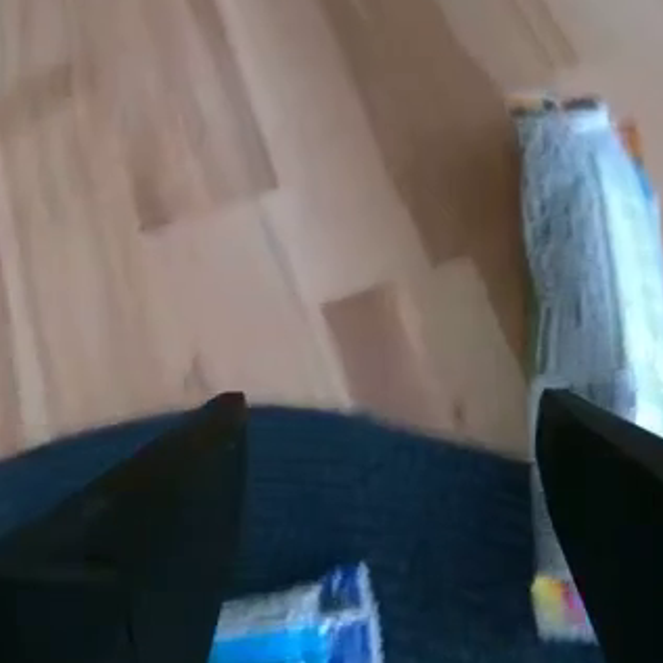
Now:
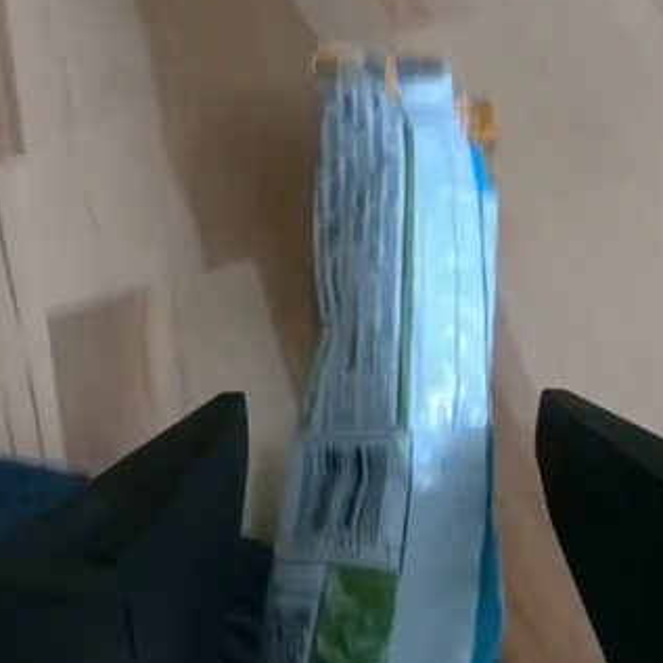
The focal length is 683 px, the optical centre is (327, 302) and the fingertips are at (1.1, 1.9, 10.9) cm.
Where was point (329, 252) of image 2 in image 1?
[542, 247]
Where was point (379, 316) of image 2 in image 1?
[595, 290]
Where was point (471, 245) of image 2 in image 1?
[648, 236]
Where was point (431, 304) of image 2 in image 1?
[631, 278]
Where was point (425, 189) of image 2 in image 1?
[612, 197]
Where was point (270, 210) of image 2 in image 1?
[476, 218]
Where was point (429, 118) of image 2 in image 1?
[600, 143]
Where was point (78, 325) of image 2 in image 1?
[345, 311]
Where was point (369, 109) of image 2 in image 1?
[561, 143]
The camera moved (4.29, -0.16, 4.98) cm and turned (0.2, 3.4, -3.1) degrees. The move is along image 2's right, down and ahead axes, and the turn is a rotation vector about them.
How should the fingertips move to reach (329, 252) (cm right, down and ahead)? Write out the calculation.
Match in image 1: (542, 247)
Lens distortion: small
With the camera's turn undone = (542, 247) rotated by (-0.2, -3.4, 3.1) degrees = (501, 261)
Shift in x = 501 - 329 = 172 px
Pixels from centre = 501 - 327 = 174 px
Depth = (focal length * move right - pixels from centre * move ahead) / shift = (683 * 4.29 - 174 * 4.98) / 172 = (2930.07 - 866.52) / 172 = 2063.55 / 172 = 12.0 cm
Right of the camera = (x - centre x) * depth / focal length = (329 - 327) * 12.0 / 683 = 0.0 cm
Down from the camera = (y - centre y) * depth / focal length = (252 - 302) * 12.0 / 683 = -0.9 cm
From the fingertips = (right, down, depth) - fingertips = (0.0, -0.9, 12.0) - (1.1, 1.9, 10.9) = (-1.1, -2.8, 1.1) cm
Is that point where the fingertips would close? no
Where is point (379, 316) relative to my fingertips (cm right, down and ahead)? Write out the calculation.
Match in image 1: (595, 290)
Lens distortion: small
With the camera's turn undone = (595, 290) rotated by (-0.2, -3.4, 3.1) degrees = (549, 306)
Shift in x = 549 - 379 = 170 px
Pixels from centre = 549 - 327 = 222 px
Depth = (focal length * move right - pixels from centre * move ahead) / shift = (683 * 4.29 - 222 * 4.98) / 170 = (2930.07 - 1105.56) / 170 = 1824.51 / 170 = 10.7 cm
Right of the camera = (x - centre x) * depth / focal length = (379 - 327) * 10.7 / 683 = 0.8 cm
Down from the camera = (y - centre y) * depth / focal length = (316 - 302) * 10.7 / 683 = 0.2 cm
From the fingertips = (right, down, depth) - fingertips = (0.8, 0.2, 10.7) - (1.1, 1.9, 10.9) = (-0.3, -1.7, -0.2) cm
Is that point where the fingertips would close? maybe
